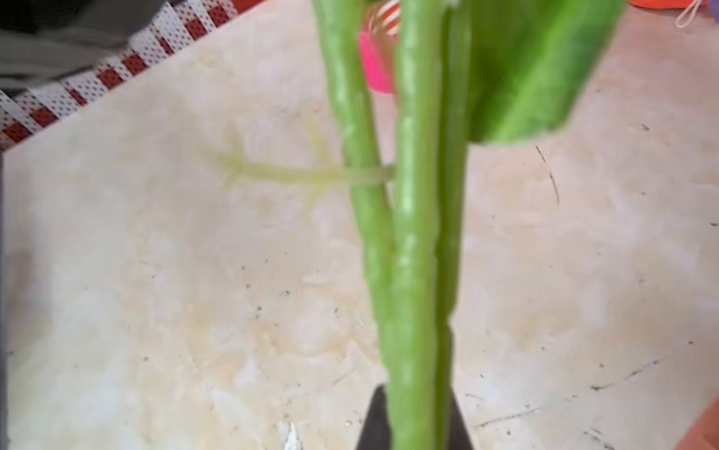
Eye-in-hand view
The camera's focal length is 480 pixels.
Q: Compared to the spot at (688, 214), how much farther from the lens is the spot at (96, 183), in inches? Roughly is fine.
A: The spot at (96, 183) is farther by 8 inches.
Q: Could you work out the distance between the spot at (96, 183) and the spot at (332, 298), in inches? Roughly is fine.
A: Somewhere around 11 inches.
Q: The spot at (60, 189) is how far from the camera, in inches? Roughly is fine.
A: Roughly 19 inches.
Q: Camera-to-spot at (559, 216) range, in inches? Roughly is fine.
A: The camera is 12 inches from the spot at (559, 216).
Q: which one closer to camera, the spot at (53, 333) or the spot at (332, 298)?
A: The closer one is the spot at (332, 298).
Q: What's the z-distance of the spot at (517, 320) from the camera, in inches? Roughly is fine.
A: It's 11 inches away.
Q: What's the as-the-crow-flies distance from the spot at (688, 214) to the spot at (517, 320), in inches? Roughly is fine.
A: Estimated: 5 inches.
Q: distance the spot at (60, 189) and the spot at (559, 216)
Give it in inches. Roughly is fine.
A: It comes to 18 inches.
